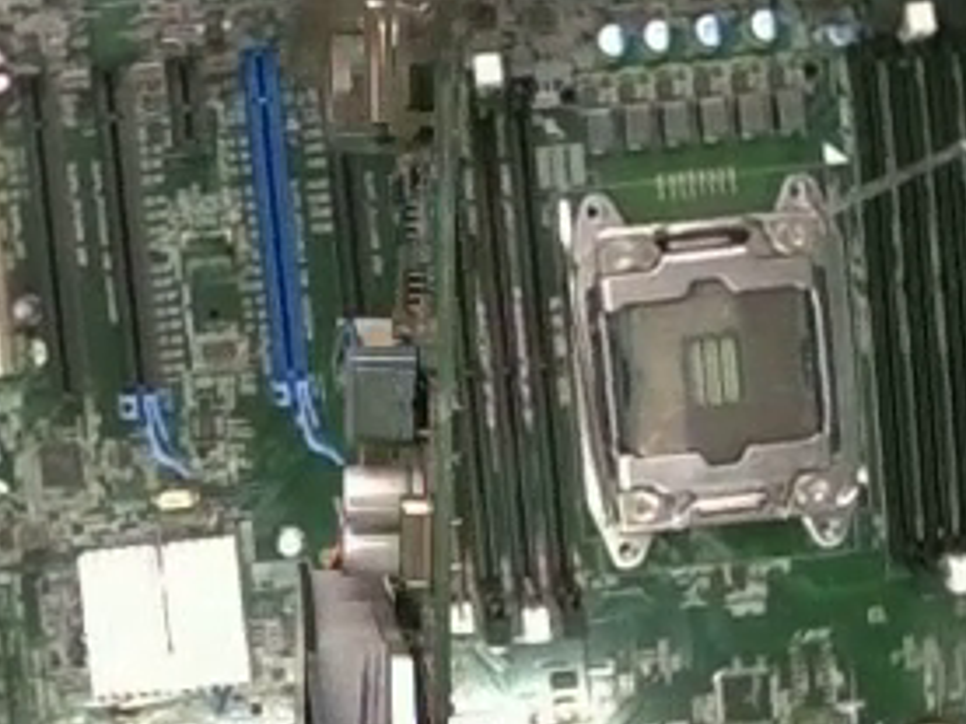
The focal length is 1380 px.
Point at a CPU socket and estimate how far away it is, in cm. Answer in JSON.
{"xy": [708, 320], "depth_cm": 37.6}
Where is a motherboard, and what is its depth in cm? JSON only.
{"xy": [708, 239], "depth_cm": 37.5}
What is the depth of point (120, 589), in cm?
38.1
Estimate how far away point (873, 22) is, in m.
0.372
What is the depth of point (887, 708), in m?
0.383
